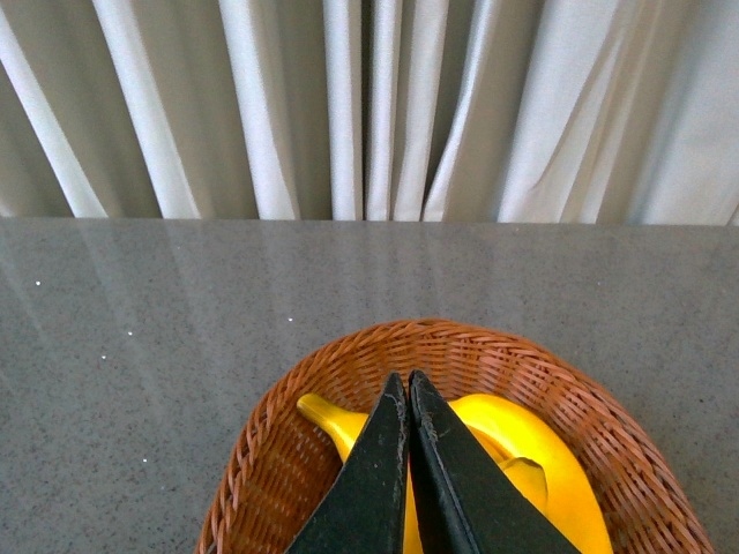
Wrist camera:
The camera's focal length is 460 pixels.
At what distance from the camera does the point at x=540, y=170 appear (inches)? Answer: 21.0
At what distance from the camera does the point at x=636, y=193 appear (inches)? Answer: 23.2
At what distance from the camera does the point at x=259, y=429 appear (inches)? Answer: 10.5
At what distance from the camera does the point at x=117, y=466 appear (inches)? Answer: 12.6
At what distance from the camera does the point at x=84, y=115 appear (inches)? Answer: 21.6
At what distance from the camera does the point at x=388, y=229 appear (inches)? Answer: 23.0
